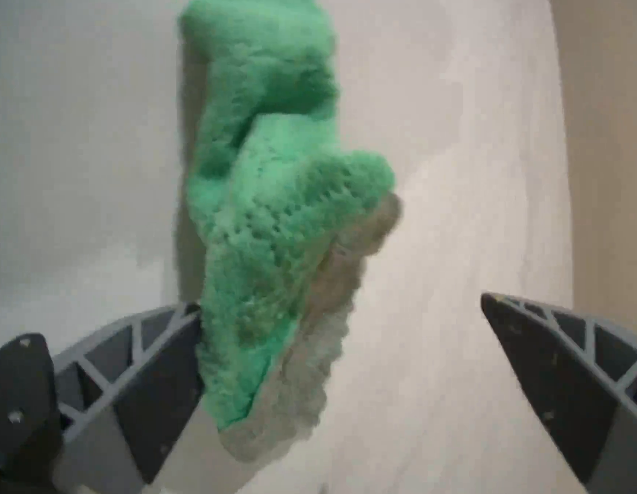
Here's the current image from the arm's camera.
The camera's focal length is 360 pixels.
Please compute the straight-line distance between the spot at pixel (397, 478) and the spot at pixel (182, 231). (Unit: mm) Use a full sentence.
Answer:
Taking depth into account, the spot at pixel (397, 478) and the spot at pixel (182, 231) are 212 mm apart.
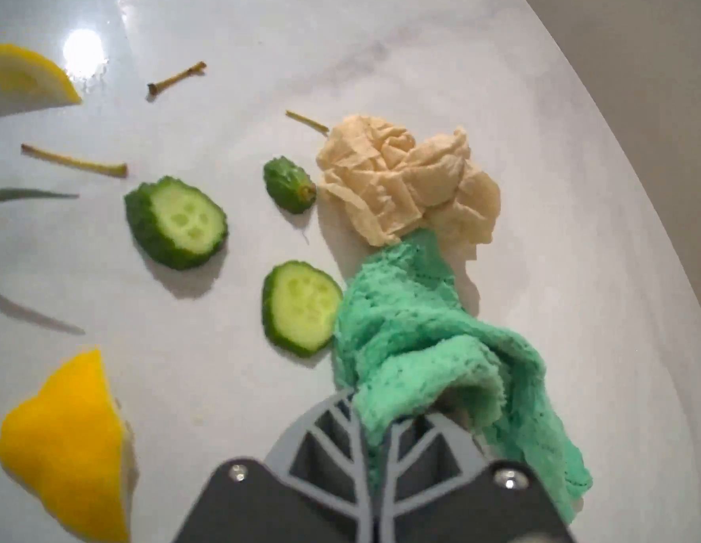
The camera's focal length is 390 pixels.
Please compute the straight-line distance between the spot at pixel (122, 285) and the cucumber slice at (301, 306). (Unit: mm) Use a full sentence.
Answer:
Taking depth into account, the spot at pixel (122, 285) and the cucumber slice at (301, 306) are 50 mm apart.
